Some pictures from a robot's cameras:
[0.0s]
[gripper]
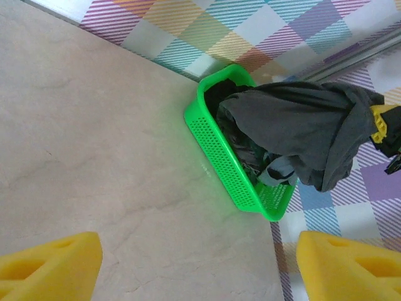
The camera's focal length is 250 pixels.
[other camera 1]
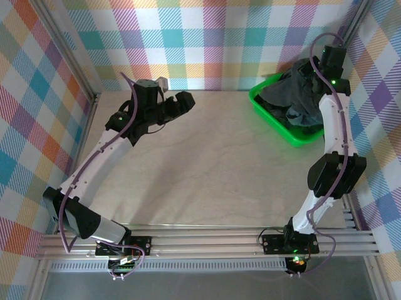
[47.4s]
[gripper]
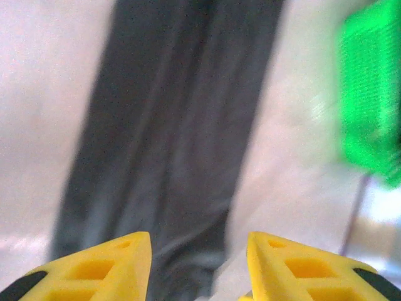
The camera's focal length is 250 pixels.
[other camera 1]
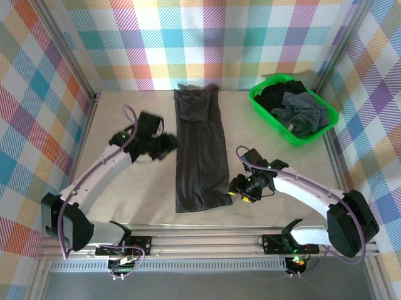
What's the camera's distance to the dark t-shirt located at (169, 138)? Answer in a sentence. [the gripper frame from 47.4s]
It's 285 mm away.
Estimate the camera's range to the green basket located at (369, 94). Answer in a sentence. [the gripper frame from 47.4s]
It's 431 mm away.
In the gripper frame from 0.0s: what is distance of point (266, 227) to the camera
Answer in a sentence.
I'd say 707 mm.
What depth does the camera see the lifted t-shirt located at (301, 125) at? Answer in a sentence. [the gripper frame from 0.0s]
The camera is 436 mm from the lifted t-shirt located at (301, 125).
